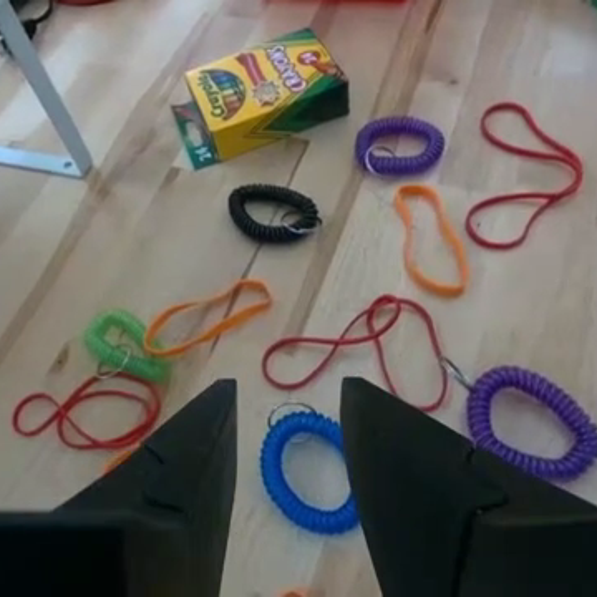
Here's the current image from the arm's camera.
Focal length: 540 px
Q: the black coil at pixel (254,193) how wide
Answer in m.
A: 0.054 meters
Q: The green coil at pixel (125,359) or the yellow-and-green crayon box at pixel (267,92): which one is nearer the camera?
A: The green coil
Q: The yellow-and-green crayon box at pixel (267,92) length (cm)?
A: 12.1 centimeters
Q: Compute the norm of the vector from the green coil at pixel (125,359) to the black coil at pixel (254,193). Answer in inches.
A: 5.2 inches
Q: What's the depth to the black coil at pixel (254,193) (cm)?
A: 34.1 centimeters
